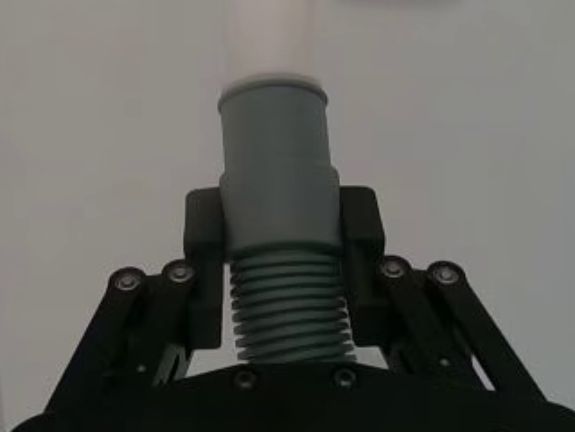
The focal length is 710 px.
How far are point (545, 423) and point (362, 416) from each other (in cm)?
2.7

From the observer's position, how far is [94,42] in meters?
0.29

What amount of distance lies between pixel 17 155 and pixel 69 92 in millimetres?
37

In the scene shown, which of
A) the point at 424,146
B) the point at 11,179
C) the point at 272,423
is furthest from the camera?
the point at 11,179

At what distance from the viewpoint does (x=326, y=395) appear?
0.11 metres

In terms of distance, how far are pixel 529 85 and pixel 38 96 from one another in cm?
20.3

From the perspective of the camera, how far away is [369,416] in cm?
10.9

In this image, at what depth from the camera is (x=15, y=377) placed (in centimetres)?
28.5

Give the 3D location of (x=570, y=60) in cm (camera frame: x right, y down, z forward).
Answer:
(8.4, -4.7, 21.0)

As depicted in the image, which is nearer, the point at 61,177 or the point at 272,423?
the point at 272,423

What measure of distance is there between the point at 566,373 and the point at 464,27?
107 millimetres

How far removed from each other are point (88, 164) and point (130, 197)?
0.03 meters

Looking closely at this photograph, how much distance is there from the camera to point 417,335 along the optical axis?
0.434ft

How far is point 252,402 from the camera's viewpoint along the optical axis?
4.33 inches

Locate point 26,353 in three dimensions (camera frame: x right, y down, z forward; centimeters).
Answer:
(-10.5, 5.4, 28.5)

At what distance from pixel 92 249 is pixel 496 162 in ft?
0.51

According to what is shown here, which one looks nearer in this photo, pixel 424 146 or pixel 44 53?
pixel 424 146

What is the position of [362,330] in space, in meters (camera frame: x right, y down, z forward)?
(0.015, 0.022, 0.144)

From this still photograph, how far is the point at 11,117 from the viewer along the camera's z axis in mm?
307

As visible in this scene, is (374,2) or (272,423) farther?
(374,2)

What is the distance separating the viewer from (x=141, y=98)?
0.917ft

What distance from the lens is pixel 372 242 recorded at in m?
0.15

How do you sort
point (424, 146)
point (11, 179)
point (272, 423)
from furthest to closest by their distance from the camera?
point (11, 179), point (424, 146), point (272, 423)
